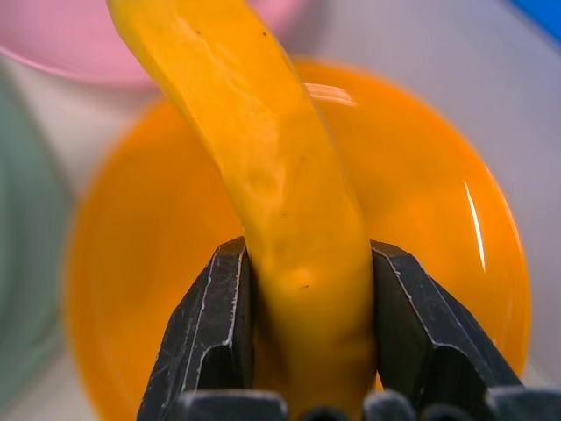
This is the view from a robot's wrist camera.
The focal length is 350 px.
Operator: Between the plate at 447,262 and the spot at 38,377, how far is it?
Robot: 189 mm
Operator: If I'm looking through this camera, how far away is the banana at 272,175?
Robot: It's roughly 73 mm from the lens.
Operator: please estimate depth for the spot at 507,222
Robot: It's 166 mm away.
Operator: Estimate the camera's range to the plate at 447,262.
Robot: I'd say 171 mm.
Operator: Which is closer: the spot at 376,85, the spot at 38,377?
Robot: The spot at 38,377.
